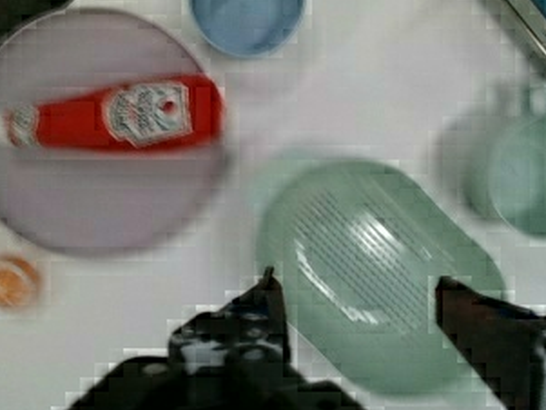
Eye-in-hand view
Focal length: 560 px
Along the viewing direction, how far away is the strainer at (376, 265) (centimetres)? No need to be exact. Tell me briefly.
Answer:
Roughly 57 centimeters from the viewpoint.
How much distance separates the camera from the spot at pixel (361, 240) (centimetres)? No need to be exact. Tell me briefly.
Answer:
Maybe 57 centimeters.
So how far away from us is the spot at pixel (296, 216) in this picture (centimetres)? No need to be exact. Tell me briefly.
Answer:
Close to 57 centimeters.
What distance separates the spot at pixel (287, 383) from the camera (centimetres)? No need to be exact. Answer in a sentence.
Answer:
It's about 10 centimeters away.
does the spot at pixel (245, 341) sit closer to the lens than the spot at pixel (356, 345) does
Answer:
Yes.
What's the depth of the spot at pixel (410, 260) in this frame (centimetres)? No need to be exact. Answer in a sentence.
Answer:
I'd say 57 centimeters.
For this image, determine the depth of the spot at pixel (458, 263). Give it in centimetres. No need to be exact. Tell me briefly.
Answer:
Maybe 57 centimeters.
